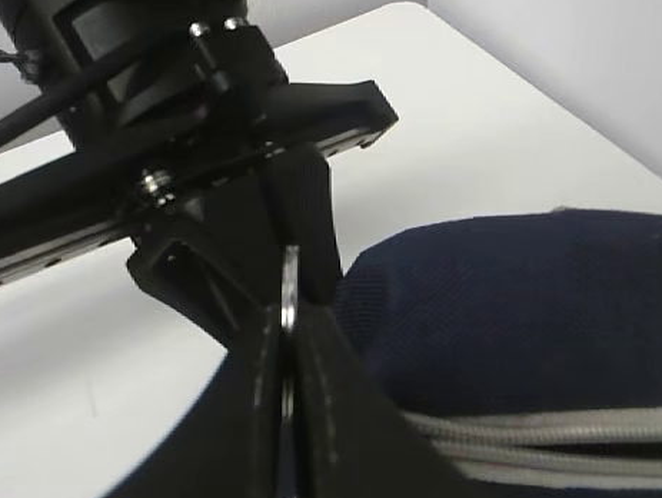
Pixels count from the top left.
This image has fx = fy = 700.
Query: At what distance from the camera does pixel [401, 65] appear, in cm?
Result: 71.0 centimetres
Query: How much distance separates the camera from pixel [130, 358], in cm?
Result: 48.6 centimetres
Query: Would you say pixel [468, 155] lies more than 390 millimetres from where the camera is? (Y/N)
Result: Y
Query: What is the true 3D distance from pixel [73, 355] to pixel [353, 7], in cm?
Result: 48.9 centimetres
